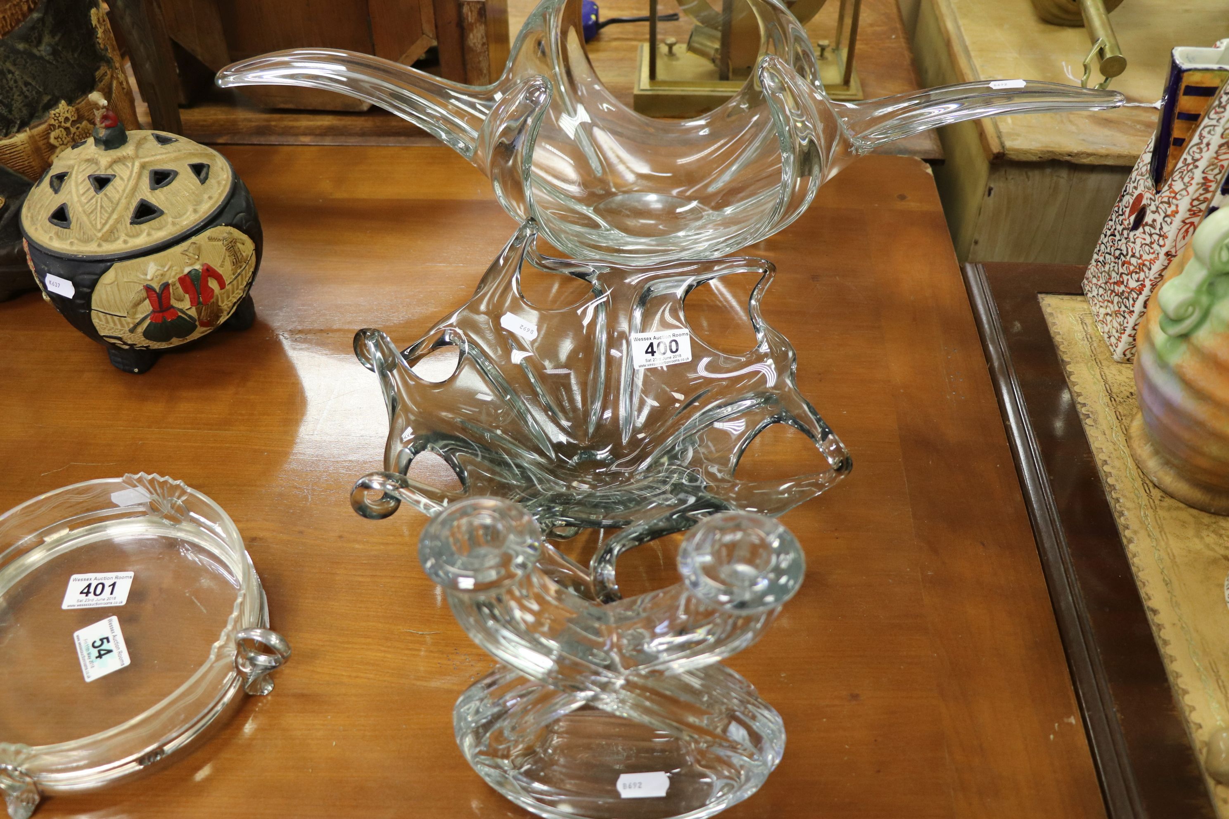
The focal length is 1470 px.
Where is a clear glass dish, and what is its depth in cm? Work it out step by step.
Position in the image: (595, 403)
Opposite edges: (385, 399), (812, 407)
Span in pixels = √((812 - 385)² + (407 - 399)²) = 427 px
True span ≈ 28.8 cm
Depth = focal length · true span / span in pixels = 1470 · 28.8 / 427 = 99.1 cm
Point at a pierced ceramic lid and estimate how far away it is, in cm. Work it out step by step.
Position in the image: (124, 193)
Opposite edges: (21, 220), (230, 168)
Span in pixels = √((230 - 21)² + (220 - 168)²) = 215 px
True span ≈ 14.9 cm
Depth = focal length · true span / span in pixels = 1470 · 14.9 / 215 = 101.9 cm
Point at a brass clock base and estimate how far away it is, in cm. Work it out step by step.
Position in the image: (705, 87)
Opposite edges: (637, 85), (855, 77)
Span in pixels = √((855 - 637)² + (85 - 77)²) = 218 px
True span ≈ 20.0 cm
Depth = focal length · true span / span in pixels = 1470 · 20.0 / 218 = 134.9 cm
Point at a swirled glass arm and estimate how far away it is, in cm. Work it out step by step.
Position in the image: (964, 107)
Opposite edges: (841, 119), (1121, 95)
Span in pixels = √((1121 - 841)² + (119 - 95)²) = 281 px
True span ≈ 19.0 cm
Depth = focal length · true span / span in pixels = 1470 · 19.0 / 281 = 99.4 cm
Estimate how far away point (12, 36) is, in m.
1.10
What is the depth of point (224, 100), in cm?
138.4
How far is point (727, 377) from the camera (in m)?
0.99
